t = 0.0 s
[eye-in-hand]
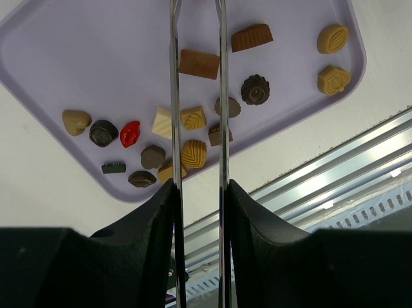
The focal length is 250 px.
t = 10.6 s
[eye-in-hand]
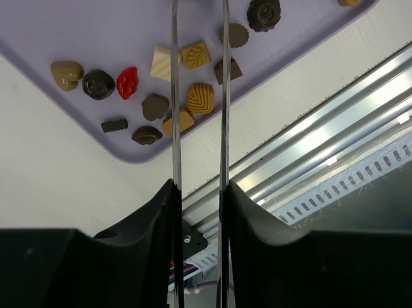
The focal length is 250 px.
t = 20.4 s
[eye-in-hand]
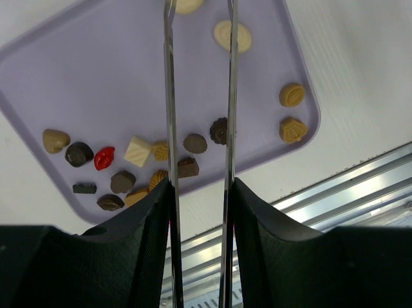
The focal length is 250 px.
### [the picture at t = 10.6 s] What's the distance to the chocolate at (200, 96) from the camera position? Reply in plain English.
Close to 0.237 m.

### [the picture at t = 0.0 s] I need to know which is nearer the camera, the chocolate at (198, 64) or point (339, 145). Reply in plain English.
Looks like the chocolate at (198, 64).

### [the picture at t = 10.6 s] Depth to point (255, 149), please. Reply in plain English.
0.292 m from the camera.

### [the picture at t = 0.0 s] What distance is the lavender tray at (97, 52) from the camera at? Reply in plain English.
Close to 0.239 m.

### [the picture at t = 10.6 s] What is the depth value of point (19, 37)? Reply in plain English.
I'd estimate 0.226 m.

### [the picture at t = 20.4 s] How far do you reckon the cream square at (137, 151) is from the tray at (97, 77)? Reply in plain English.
Roughly 0.088 m.

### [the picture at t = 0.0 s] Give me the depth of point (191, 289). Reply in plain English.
About 0.405 m from the camera.

